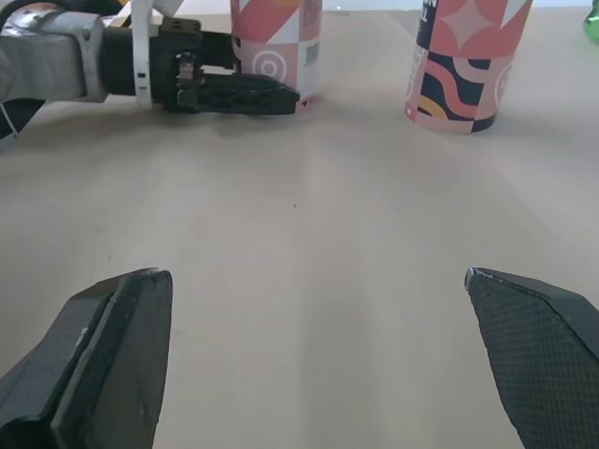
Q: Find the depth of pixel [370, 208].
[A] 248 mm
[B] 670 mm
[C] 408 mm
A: [A]
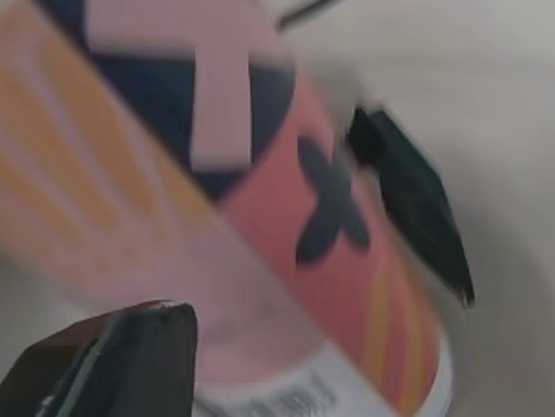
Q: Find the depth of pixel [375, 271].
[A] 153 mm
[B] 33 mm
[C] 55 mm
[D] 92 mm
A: [A]
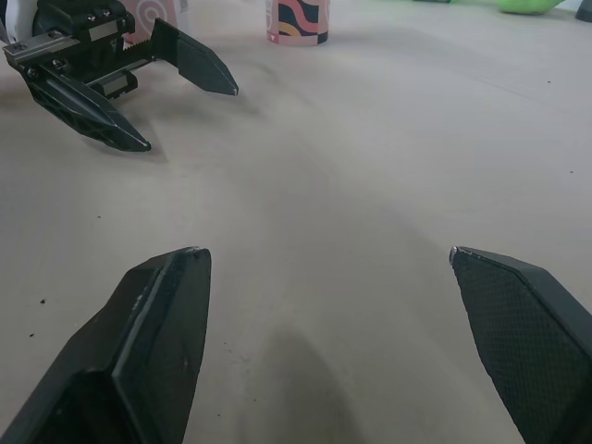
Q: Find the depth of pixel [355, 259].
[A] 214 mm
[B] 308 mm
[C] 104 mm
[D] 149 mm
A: [D]
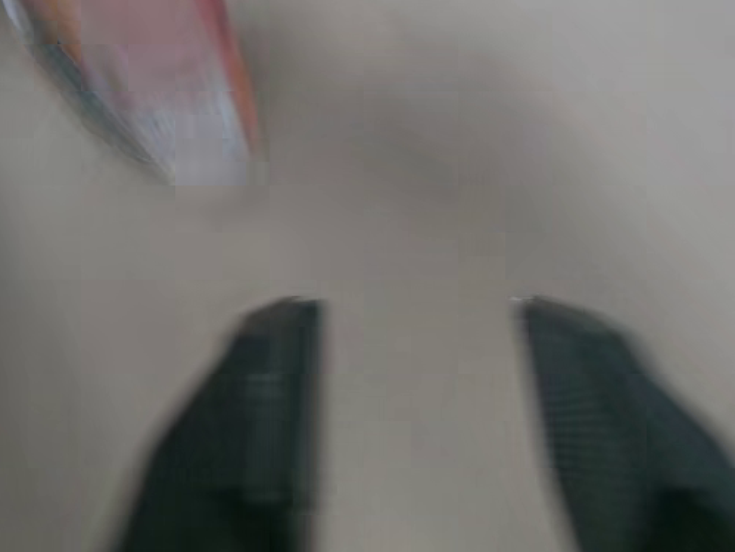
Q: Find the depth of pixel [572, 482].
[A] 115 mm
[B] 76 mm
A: [B]
